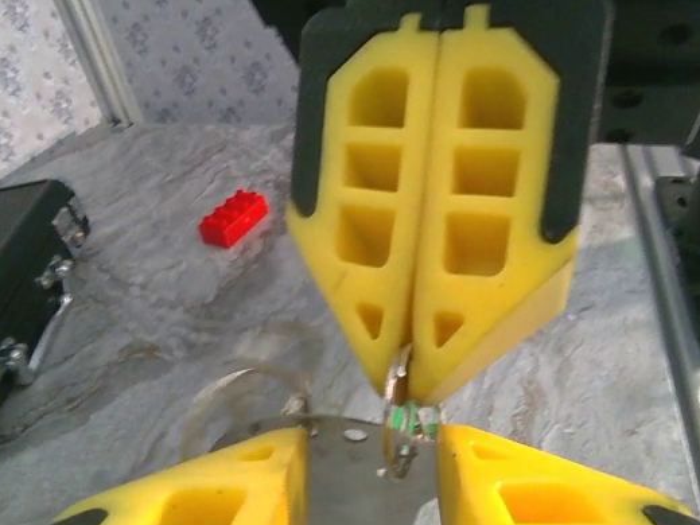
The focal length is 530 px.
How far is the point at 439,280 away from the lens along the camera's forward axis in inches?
3.40

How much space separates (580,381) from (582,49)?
280 mm

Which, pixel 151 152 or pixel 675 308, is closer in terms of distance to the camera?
pixel 675 308

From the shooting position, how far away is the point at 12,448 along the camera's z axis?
33.5cm

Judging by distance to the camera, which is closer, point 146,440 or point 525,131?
point 525,131

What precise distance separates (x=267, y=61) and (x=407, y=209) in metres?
0.72

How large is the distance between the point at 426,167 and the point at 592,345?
0.972 feet

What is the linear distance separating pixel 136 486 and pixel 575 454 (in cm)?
26.8

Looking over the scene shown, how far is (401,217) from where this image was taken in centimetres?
8.8

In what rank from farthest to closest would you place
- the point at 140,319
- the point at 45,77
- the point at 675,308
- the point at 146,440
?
1. the point at 45,77
2. the point at 140,319
3. the point at 675,308
4. the point at 146,440

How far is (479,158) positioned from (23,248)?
0.42 meters

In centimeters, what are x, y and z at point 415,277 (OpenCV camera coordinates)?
(1.1, 0.3, 8.9)

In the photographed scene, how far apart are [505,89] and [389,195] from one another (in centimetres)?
2.6

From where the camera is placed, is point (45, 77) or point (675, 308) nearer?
point (675, 308)

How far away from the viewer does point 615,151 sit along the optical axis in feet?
1.73

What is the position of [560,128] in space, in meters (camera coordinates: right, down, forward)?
(0.032, -0.020, 0.080)

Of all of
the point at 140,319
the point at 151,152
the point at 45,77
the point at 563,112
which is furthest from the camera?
the point at 45,77

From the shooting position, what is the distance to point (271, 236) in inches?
19.12

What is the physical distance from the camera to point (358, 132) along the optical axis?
91 millimetres

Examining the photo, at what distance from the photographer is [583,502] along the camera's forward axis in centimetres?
6.7

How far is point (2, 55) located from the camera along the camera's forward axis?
673mm

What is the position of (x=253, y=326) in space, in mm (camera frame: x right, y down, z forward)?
(-71, 47, 394)

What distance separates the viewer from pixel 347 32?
9.2 centimetres
